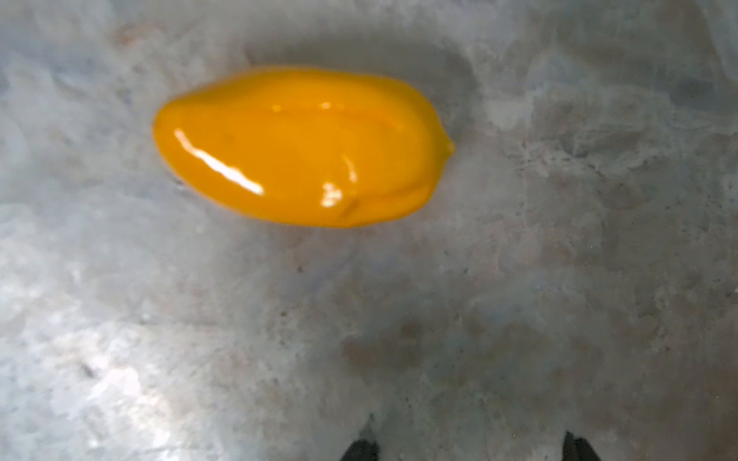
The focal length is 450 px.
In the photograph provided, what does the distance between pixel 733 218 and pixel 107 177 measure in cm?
13.1

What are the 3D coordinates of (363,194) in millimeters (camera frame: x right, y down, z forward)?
(0, -5, 65)

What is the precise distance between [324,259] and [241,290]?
1.5 centimetres

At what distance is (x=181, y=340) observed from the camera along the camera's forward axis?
9.0cm

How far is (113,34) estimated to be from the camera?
0.076 m

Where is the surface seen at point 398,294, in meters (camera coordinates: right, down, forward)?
(0.007, 0.012, 0.092)

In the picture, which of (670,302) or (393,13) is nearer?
(393,13)

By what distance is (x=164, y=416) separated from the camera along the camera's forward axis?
9.3 centimetres

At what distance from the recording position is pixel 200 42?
0.253 feet

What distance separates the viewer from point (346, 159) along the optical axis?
2.47 inches

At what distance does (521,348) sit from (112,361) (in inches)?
3.05

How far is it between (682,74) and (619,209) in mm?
31

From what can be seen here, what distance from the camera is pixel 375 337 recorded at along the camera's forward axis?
0.309ft

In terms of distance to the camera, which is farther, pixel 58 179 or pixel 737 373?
pixel 737 373

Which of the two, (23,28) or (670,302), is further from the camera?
(670,302)

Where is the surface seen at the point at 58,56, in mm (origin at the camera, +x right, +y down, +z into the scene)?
(-44, -24, 76)

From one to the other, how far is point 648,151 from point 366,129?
6.8 centimetres

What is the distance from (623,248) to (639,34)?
4.4 cm

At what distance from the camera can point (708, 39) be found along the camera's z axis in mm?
85

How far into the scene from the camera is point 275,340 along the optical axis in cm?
9.2

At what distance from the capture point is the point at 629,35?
8.3 centimetres
